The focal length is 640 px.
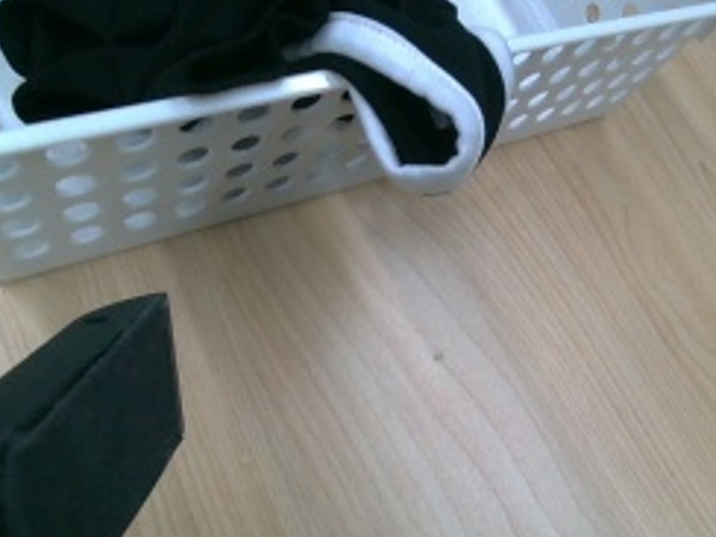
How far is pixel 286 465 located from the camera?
20.2 cm

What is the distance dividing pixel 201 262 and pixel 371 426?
0.261 ft

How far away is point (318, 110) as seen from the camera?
0.17m

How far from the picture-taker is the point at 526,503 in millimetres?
217

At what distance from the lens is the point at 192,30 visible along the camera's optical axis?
15.2 centimetres

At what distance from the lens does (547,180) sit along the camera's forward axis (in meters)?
0.28

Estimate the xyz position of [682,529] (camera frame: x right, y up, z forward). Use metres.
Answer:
(0.121, -0.098, 0.229)

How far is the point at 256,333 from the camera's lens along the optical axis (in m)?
0.22

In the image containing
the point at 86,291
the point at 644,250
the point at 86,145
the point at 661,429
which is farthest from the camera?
the point at 644,250

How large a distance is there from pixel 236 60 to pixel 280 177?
0.06 meters

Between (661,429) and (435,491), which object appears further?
(661,429)

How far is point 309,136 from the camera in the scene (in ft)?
0.61

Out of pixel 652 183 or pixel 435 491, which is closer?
pixel 435 491

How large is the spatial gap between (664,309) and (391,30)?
182 millimetres

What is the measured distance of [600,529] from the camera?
0.722 feet

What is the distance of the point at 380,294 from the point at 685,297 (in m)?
0.14

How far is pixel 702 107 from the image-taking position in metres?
0.33

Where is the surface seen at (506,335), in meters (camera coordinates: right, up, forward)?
(0.057, -0.026, 0.240)

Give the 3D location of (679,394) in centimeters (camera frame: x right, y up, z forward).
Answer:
(13.2, -5.2, 25.1)

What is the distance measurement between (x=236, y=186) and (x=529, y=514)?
0.484ft

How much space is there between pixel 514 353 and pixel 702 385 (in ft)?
0.29

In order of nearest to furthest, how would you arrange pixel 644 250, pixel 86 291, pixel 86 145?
pixel 86 145 < pixel 86 291 < pixel 644 250

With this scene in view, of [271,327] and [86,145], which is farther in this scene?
[271,327]
